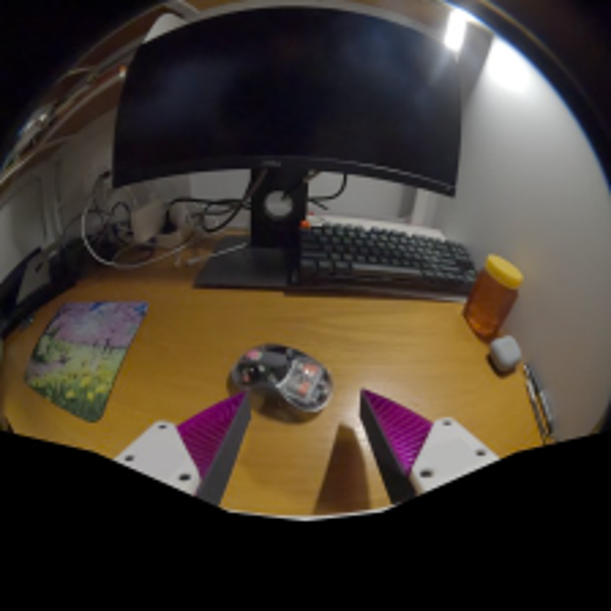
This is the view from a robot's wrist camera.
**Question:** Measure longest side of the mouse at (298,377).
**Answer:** 3.7 in

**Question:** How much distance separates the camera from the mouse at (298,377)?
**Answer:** 8.2 in

